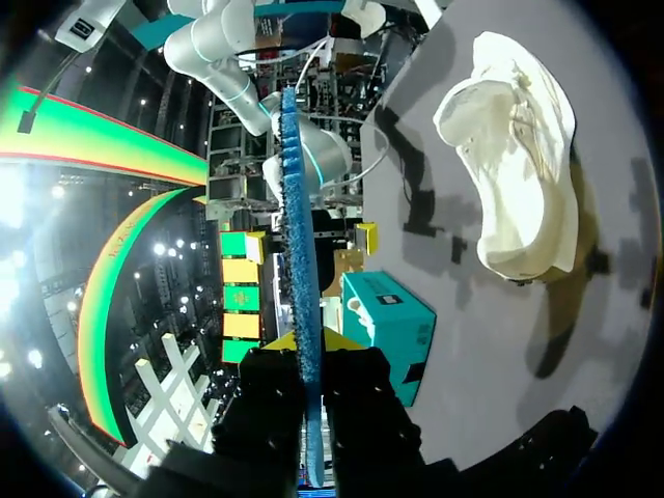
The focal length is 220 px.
> What's the depth to the spot at (228,289)? A rough figure will do.
682 cm.
> What's the depth to the spot at (190,313)? A rough figure will do.
564 cm.
> What's the depth to the spot at (367,209)? A rough figure will do.
91 cm.
> What's the depth to the spot at (183,170)? A rough figure will do.
436 cm.
> What's the depth to the spot at (157,273)? A rough figure will do.
442 cm.
